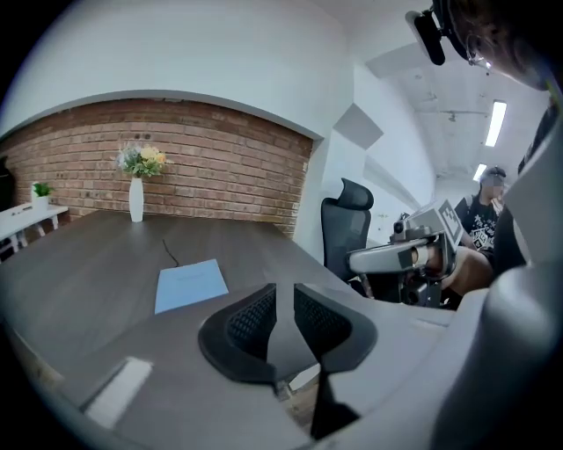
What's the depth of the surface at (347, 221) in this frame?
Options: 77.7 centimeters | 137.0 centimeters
77.7 centimeters
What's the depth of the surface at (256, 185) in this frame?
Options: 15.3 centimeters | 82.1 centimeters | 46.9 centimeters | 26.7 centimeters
82.1 centimeters
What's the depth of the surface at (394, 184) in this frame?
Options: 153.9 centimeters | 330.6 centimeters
153.9 centimeters
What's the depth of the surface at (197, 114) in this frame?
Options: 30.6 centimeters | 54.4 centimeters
54.4 centimeters
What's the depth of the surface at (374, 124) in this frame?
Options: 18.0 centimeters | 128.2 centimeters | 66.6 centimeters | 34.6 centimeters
66.6 centimeters
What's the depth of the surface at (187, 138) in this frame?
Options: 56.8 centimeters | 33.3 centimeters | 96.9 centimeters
56.8 centimeters
